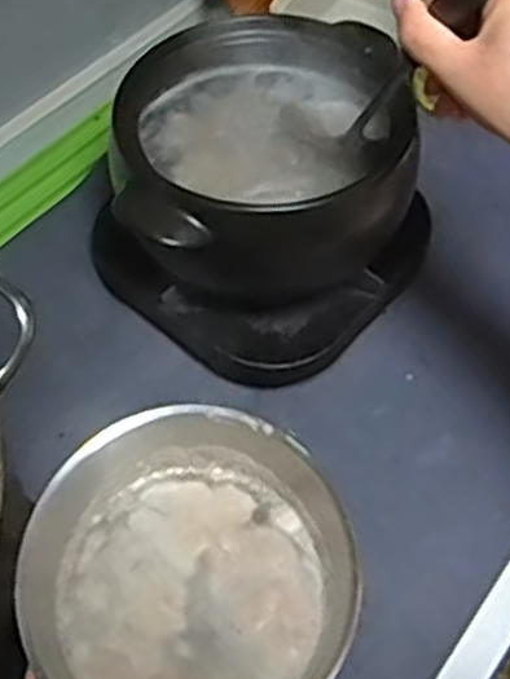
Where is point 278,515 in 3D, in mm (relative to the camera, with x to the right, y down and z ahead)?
(12, 95, 520)

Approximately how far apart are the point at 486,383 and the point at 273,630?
332mm

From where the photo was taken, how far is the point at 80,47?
0.864 meters

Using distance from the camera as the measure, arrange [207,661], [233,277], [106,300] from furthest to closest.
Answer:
[106,300]
[233,277]
[207,661]

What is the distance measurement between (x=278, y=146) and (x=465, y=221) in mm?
222

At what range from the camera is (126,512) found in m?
0.521

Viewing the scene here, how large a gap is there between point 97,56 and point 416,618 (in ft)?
1.944

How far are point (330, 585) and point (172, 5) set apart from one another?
68.3 centimetres

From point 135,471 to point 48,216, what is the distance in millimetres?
417

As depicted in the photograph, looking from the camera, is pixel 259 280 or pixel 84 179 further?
pixel 84 179

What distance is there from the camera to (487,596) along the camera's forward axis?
2.209ft

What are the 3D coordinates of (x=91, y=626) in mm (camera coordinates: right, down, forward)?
(-86, 146, 487)

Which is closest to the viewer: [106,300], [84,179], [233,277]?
[233,277]

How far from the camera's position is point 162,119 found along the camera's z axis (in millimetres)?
720

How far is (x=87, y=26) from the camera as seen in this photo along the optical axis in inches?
33.77

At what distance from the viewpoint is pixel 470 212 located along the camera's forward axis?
834 mm

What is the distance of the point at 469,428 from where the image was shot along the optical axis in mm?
721

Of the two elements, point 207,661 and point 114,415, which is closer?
point 207,661

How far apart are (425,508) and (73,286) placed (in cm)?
34.7

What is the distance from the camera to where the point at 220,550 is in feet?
1.676

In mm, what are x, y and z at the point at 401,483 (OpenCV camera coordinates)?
(106, 102, 694)

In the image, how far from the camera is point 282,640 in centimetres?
48.3

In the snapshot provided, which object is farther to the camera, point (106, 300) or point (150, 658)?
point (106, 300)
